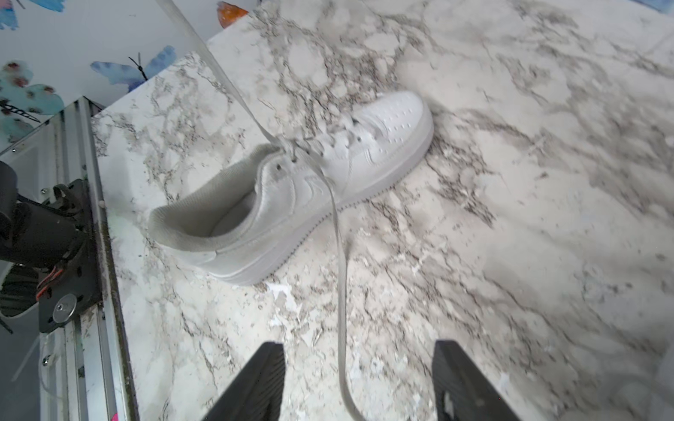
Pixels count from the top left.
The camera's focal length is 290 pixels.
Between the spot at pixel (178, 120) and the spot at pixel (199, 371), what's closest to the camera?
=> The spot at pixel (199, 371).
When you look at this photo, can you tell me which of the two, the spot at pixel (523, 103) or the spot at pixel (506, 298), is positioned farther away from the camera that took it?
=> The spot at pixel (523, 103) is more distant.
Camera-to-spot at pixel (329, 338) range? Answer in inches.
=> It's about 11 inches away.
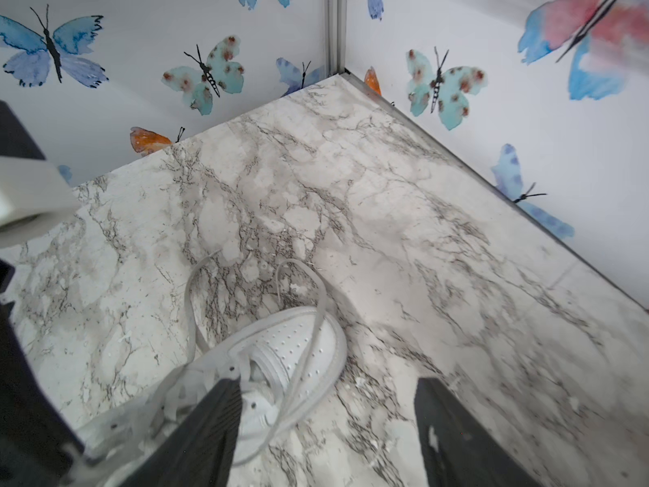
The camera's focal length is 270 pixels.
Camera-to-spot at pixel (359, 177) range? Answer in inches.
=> It's about 17 inches away.
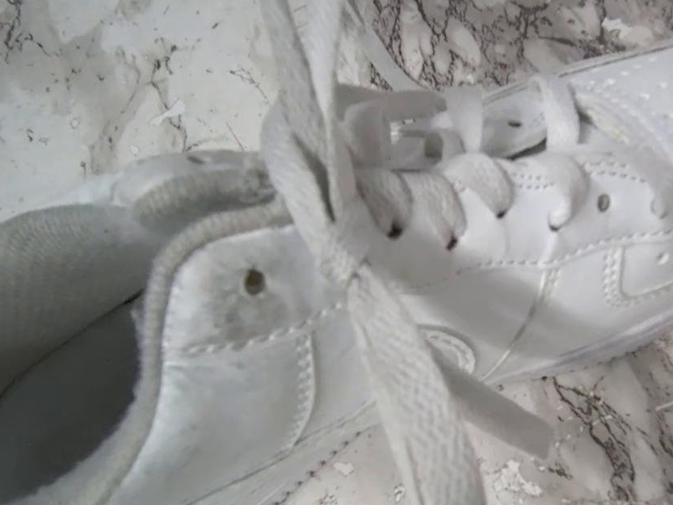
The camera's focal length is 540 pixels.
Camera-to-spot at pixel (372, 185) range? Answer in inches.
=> It's about 4 inches away.
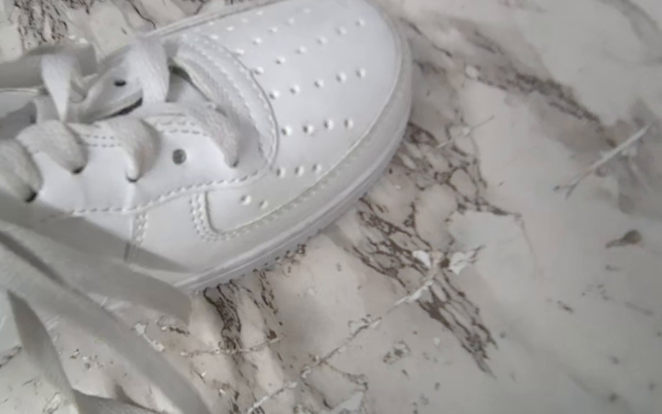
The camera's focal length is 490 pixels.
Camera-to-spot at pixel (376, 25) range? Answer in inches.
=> It's about 7 inches away.
